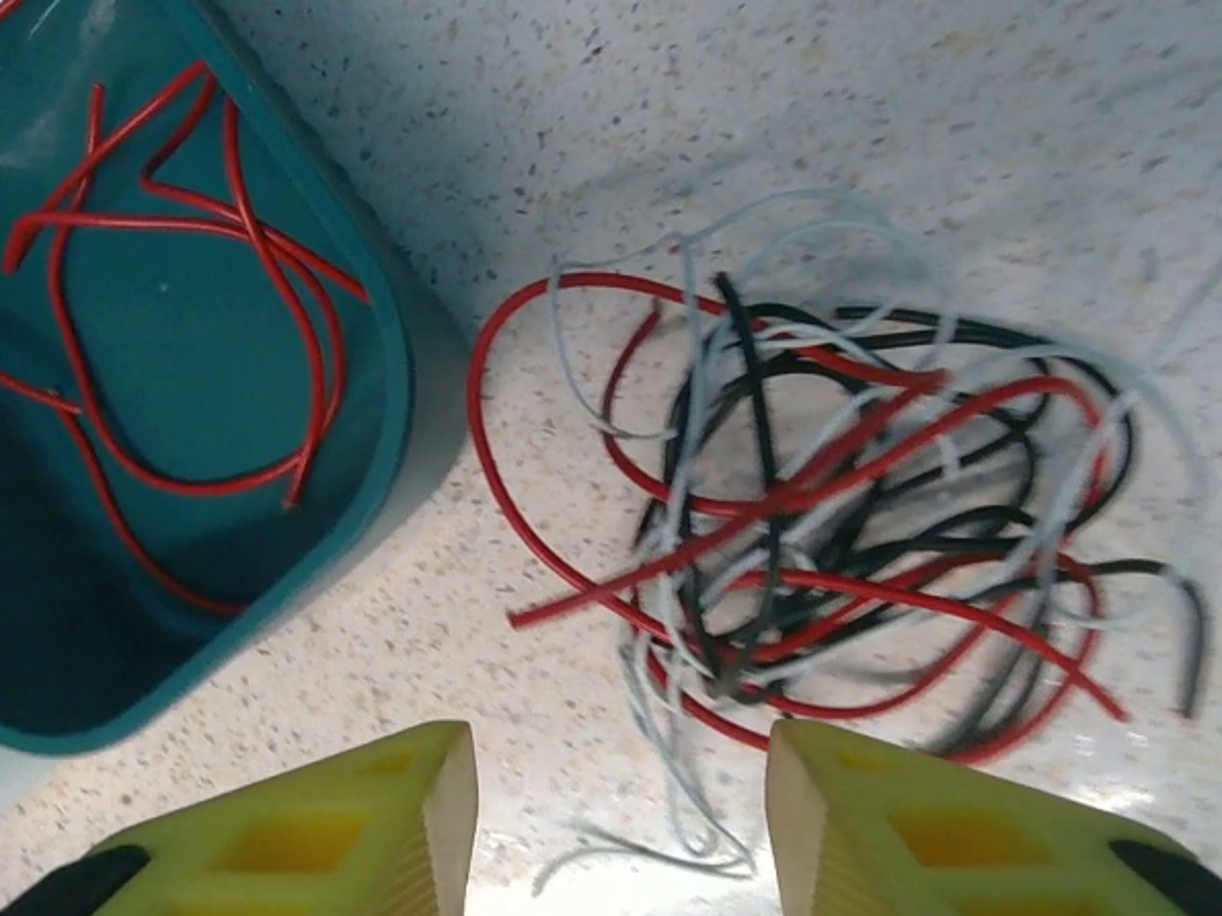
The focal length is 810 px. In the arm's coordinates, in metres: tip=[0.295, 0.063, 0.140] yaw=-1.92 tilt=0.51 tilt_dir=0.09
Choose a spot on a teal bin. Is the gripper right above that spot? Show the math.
Teal bin: at (74, 645)
Spot straight below the gripper: (728, 595)
Offset right in the image ≈ -0.185 m
Offset up in the image ≈ -0.016 m
Image right, in the arm's axes = (cos(yaw), sin(yaw)) = (cos(-1.92), sin(-1.92)) = (-0.342, -0.940)
Image up, in the arm's axes = (-sin(yaw), cos(yaw)) = (0.940, -0.342)
Move = offset right × image right + offset up × image up = -0.185 × (-0.342, -0.940) + (-0.016) × (0.940, -0.342) = (0.048, 0.179) m
Goal = tip + move = (0.295, 0.063) + (0.048, 0.179) = (0.343, 0.242) m
Distance to move = √(0.048² + 0.179²) = 0.185 m
Lined up (within 0.02 m)? 0.185 ≥ 0.02, so no
